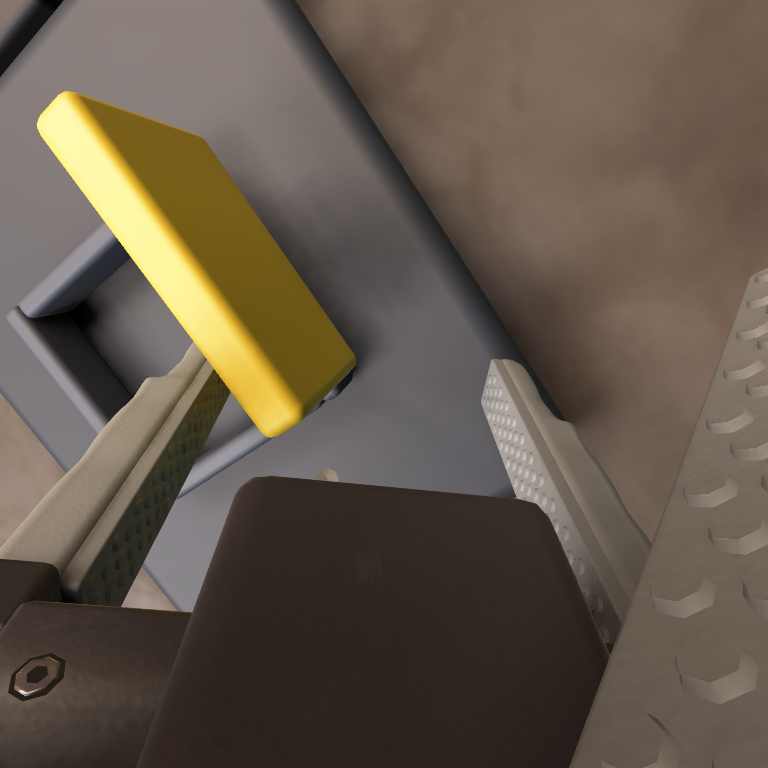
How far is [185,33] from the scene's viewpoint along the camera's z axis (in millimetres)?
168

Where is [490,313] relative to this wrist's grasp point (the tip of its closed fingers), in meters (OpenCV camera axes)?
(0.044, -0.019, 0.011)

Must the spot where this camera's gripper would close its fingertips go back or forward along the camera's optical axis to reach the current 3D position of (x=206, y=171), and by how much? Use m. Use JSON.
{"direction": "back", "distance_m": 0.035}

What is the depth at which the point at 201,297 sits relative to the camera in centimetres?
10.4

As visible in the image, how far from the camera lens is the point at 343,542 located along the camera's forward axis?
0.141 ft

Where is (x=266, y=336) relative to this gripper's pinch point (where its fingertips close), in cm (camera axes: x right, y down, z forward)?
(-2.0, -0.5, -5.6)

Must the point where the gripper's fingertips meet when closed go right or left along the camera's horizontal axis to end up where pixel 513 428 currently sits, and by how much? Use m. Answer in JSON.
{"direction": "right", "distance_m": 0.041}

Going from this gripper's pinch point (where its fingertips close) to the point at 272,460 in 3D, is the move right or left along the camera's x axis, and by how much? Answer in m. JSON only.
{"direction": "left", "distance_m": 0.039}

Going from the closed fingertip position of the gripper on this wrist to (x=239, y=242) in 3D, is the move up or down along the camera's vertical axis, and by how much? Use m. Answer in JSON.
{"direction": "up", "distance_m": 0.029}

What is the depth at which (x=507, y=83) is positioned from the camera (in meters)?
0.182

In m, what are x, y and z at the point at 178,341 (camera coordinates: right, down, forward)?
(-0.080, -0.017, 0.200)

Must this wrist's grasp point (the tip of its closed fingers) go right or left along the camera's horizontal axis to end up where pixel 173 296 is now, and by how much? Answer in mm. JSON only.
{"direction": "left", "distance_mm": 37}

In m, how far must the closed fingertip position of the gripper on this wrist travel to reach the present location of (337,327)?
0.026

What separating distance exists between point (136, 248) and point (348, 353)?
0.209 ft

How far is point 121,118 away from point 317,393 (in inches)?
2.84

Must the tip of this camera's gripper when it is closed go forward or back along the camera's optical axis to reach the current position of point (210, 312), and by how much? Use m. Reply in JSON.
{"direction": "back", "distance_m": 0.064}

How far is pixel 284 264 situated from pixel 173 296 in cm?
4.5

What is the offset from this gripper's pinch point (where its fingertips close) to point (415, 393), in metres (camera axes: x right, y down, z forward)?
(0.018, 0.009, 0.019)

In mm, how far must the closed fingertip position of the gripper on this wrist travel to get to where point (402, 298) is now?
29

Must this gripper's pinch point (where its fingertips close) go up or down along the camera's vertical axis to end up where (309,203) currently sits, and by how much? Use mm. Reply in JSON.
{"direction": "up", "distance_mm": 56}
